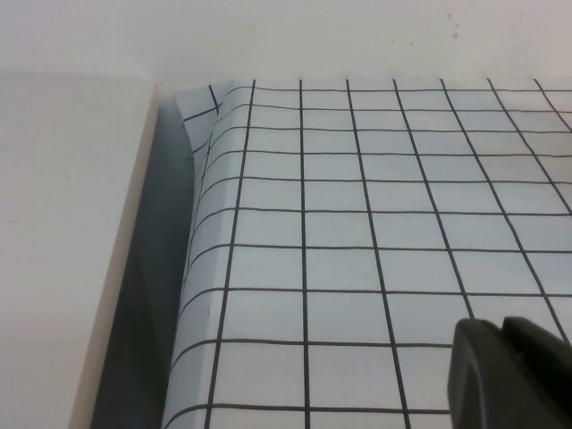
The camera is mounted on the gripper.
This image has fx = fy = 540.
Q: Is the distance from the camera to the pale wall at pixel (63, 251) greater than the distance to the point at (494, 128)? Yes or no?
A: No
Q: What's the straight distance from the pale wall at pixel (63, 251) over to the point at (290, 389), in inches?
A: I'd say 6.8 inches.
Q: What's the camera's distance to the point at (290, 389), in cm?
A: Roughly 27.0 centimetres.
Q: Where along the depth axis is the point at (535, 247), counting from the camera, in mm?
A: The depth is 356 millimetres.
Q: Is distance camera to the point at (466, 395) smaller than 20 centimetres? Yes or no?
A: Yes
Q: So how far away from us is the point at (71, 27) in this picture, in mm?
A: Maybe 462 millimetres.
